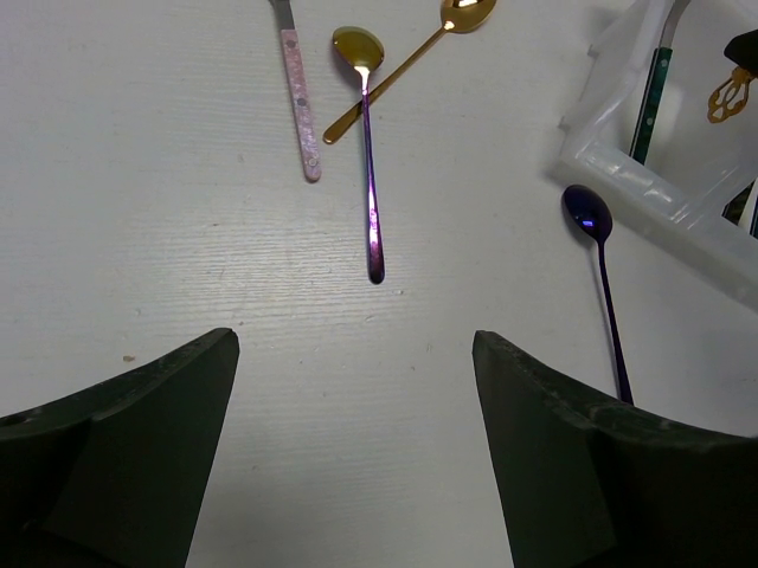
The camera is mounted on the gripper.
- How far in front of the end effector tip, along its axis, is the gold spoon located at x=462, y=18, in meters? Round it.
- That'd be 0.34 meters.
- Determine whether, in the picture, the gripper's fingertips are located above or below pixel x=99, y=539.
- The gripper's fingertips appear above pixel x=99, y=539 in the picture.
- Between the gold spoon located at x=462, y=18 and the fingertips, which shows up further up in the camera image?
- In the camera image, the gold spoon located at x=462, y=18 appears further up.
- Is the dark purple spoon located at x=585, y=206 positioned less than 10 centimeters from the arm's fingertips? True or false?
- false
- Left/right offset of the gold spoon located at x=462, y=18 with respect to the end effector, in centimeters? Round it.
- It comes to 8 centimeters to the right.
